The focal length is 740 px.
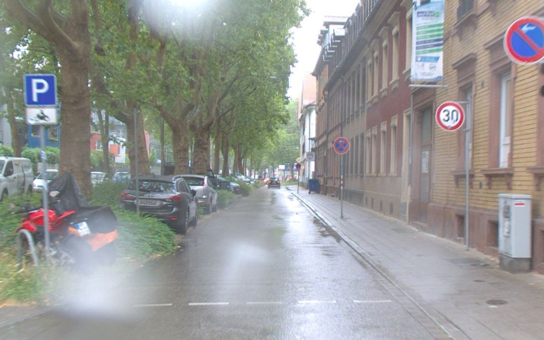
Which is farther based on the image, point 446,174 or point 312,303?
point 446,174

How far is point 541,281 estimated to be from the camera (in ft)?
36.0

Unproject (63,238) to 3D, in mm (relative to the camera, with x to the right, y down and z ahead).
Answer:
(-3325, 1039, 11907)

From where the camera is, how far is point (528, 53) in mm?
9668

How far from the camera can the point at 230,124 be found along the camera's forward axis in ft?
236

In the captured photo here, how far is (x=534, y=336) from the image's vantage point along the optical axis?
729 cm

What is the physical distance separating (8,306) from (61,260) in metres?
1.91

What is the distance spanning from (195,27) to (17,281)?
33785mm

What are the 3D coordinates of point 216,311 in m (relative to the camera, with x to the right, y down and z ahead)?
(-0.68, 1.67, 9.20)

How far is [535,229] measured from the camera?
1197cm

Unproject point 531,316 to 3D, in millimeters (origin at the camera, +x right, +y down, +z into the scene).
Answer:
(3027, 1630, 8573)

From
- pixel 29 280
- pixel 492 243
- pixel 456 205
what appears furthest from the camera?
pixel 456 205

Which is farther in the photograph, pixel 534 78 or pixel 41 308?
pixel 534 78

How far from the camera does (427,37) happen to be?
18554 mm

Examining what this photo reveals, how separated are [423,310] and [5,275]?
5.59m

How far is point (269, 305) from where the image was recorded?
371 inches

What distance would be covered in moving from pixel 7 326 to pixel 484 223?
9.93 m

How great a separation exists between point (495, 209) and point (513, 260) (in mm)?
2972

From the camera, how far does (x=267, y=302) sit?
9814 millimetres

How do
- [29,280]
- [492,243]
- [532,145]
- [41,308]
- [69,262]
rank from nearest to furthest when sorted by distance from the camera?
[41,308] → [29,280] → [69,262] → [532,145] → [492,243]

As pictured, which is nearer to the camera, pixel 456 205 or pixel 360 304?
pixel 360 304

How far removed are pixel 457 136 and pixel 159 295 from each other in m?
9.76

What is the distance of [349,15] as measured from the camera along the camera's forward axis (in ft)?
50.8
